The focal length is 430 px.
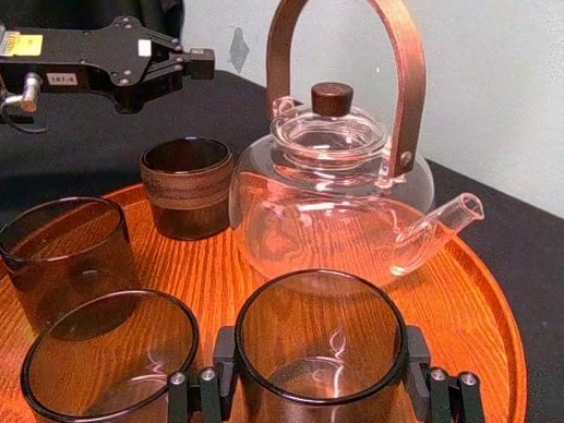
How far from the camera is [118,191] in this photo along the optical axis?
1.266 ft

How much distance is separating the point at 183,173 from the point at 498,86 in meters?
0.30

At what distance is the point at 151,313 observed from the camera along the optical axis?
0.676ft

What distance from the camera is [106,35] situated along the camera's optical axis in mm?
326

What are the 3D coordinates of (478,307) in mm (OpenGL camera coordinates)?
(125, -62, -266)

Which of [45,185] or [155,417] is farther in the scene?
[45,185]

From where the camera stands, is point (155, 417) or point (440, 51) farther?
point (440, 51)

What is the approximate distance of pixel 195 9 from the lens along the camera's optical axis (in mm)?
880

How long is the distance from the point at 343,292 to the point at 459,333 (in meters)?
0.11

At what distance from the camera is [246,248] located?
0.957 ft

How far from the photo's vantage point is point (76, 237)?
0.28m

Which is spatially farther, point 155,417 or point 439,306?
point 439,306

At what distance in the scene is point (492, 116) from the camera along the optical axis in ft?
1.33

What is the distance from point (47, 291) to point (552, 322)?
298 mm

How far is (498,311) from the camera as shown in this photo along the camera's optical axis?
254 mm

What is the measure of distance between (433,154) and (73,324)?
407 mm

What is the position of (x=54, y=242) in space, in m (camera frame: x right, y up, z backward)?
(-0.142, -0.019, -0.275)

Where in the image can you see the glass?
[322,341]
